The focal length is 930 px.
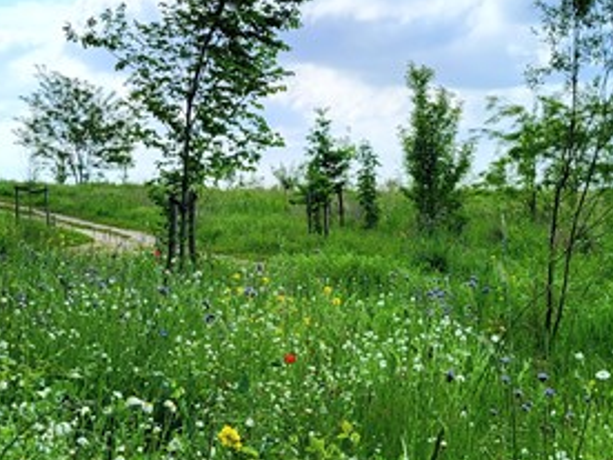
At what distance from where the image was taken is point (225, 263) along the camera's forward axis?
14.5m

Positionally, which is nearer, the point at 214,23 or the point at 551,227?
the point at 551,227

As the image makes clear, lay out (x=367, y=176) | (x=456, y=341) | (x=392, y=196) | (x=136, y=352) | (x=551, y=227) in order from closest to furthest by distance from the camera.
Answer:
(x=136, y=352)
(x=456, y=341)
(x=551, y=227)
(x=367, y=176)
(x=392, y=196)

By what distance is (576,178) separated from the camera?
11.0 meters

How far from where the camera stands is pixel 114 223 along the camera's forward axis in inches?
1147

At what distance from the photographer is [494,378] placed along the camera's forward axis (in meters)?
7.23

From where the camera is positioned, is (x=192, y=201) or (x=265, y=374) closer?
(x=265, y=374)

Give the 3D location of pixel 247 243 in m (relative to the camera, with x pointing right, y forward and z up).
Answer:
(-1.47, 23.04, -0.31)

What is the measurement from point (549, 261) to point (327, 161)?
551 inches

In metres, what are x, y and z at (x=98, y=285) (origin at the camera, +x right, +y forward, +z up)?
(-2.00, 8.91, -0.53)

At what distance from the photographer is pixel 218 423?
530 centimetres

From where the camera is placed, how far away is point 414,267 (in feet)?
52.2

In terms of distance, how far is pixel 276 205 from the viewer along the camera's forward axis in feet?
100

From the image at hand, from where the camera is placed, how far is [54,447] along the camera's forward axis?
13.0 ft

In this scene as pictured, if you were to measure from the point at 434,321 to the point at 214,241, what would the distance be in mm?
14655

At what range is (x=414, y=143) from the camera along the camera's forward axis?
23.1 meters

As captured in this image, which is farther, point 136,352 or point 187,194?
point 187,194

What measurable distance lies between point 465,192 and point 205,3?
10.1 m

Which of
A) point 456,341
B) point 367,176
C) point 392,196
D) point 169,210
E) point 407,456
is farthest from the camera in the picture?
point 392,196

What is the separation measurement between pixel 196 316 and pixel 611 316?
19.0 feet

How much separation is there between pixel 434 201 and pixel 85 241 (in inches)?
339

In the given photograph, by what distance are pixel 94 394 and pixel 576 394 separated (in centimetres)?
371

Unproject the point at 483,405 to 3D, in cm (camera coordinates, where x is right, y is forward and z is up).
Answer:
(118, 637, -117)
